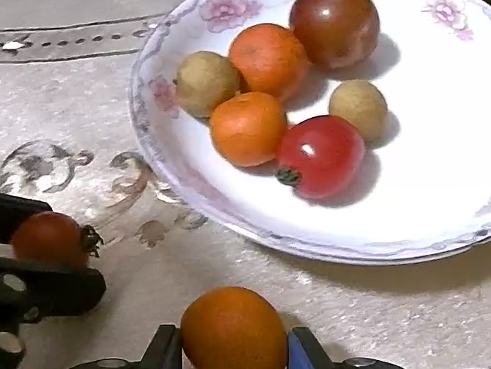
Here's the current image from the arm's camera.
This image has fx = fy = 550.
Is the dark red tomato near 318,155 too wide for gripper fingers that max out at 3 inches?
Nope.
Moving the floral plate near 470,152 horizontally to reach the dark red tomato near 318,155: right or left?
left
